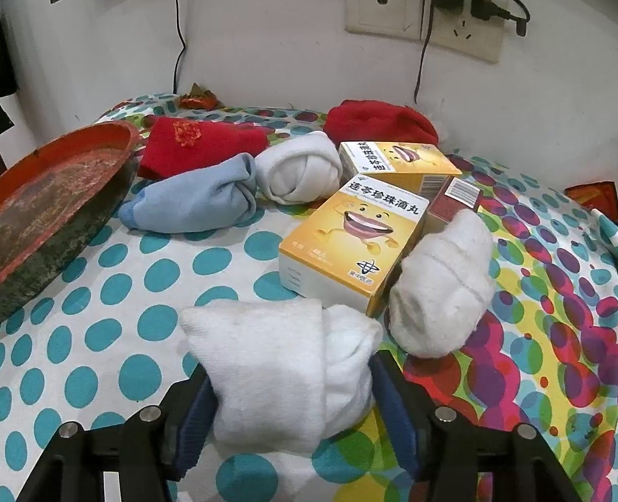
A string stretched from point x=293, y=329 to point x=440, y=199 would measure 5.1 in.
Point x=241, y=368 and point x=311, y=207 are 5.6 in apart.
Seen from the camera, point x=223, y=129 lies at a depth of 9.4 in.
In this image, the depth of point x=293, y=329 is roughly 3.7 in.
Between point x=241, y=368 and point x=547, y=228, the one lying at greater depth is point x=547, y=228.
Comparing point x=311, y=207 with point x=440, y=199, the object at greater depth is point x=311, y=207.
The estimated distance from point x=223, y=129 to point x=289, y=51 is 6.7 in.
